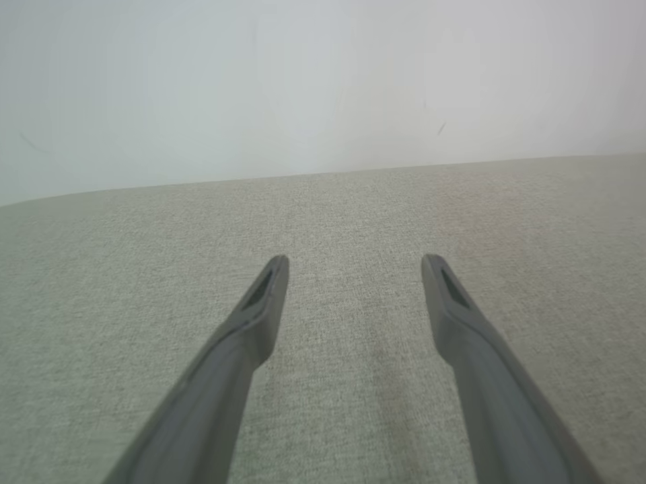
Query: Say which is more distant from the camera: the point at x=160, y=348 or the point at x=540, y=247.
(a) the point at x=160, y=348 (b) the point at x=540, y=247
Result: (b) the point at x=540, y=247
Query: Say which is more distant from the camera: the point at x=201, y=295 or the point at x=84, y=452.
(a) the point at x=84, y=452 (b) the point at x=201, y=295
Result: (b) the point at x=201, y=295
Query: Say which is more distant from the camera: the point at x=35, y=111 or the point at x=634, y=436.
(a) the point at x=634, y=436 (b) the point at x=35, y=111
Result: (b) the point at x=35, y=111
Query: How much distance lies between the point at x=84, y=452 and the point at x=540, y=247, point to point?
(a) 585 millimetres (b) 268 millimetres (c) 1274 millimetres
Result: (b) 268 millimetres
